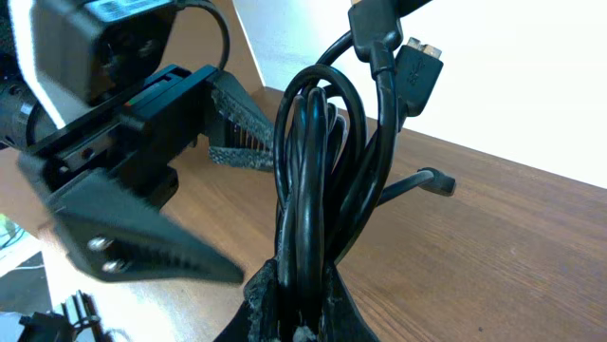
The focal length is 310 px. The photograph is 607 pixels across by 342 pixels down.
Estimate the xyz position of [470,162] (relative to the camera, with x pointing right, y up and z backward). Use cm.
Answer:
(34.5, 1.4, -62.2)

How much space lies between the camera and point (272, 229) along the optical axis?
61.8 centimetres

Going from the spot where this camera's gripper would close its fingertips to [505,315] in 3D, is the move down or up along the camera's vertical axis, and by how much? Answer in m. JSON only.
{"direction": "down", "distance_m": 0.160}

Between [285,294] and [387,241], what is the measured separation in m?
0.49

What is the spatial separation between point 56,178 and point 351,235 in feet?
0.41

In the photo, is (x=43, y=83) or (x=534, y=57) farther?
(x=534, y=57)

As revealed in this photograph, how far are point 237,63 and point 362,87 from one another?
0.49 metres

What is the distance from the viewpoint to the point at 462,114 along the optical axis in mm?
621

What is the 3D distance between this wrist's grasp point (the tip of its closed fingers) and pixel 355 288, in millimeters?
429

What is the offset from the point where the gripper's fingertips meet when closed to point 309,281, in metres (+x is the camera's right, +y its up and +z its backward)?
(0.002, 0.005, 0.013)

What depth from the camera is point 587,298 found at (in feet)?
1.31

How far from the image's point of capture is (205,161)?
86.7 centimetres

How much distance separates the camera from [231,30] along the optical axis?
100.9cm

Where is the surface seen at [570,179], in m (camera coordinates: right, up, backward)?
(0.475, -0.017, -0.536)

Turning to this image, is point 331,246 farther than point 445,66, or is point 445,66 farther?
point 445,66

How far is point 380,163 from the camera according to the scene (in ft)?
0.34

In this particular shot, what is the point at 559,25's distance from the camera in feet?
1.41

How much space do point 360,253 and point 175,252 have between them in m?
0.45

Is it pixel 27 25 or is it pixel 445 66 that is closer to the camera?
pixel 27 25

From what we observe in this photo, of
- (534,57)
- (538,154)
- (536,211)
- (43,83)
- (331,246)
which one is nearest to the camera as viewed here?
(331,246)

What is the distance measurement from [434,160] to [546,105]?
211 millimetres

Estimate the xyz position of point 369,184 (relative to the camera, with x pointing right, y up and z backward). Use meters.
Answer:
(0.023, -0.005, -0.104)

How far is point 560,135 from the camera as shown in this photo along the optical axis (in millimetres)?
511

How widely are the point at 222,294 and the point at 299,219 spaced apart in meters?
0.51

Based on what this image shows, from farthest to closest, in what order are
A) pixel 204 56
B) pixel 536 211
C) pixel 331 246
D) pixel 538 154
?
1. pixel 204 56
2. pixel 538 154
3. pixel 536 211
4. pixel 331 246

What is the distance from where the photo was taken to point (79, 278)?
64.4 cm

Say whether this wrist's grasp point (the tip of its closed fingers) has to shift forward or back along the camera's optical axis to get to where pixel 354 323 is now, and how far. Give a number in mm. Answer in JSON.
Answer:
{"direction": "back", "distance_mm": 35}
